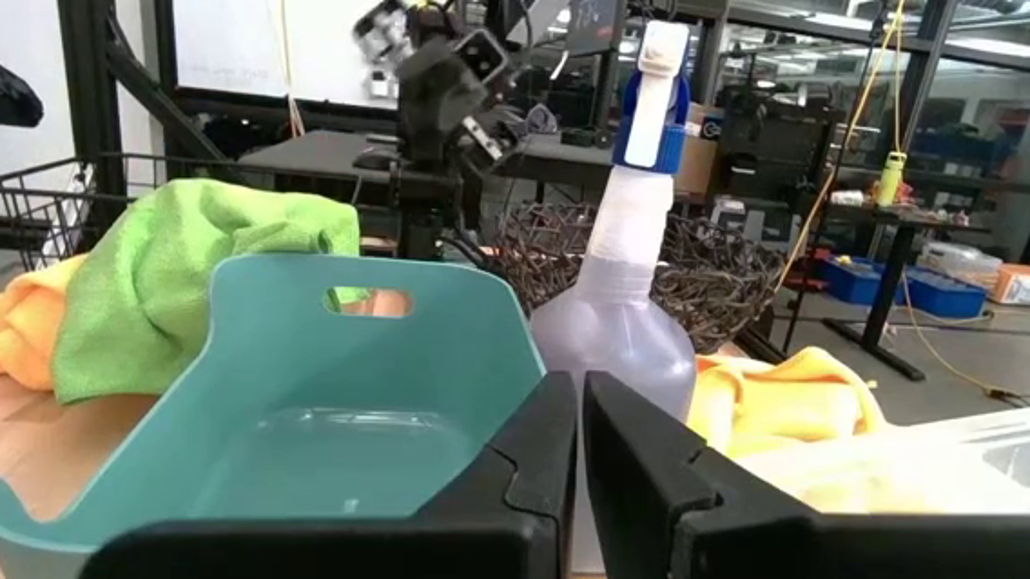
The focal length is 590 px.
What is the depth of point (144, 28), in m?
2.991
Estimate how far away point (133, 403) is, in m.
0.414
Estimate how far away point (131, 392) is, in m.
0.423
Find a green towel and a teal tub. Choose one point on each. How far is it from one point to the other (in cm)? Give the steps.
Green towel: pixel (133, 329), depth ≈ 38.5 cm
Teal tub: pixel (330, 411), depth ≈ 42.0 cm
Offset in the image plane ≈ 13.4 cm
Depth offset = 42.0 - 38.5 = 3.5 cm
Straight-line distance = sqrt(offset in the image plane^2 + depth offset^2) = sqrt(13.4^2 + 3.5^2) = 13.8 cm
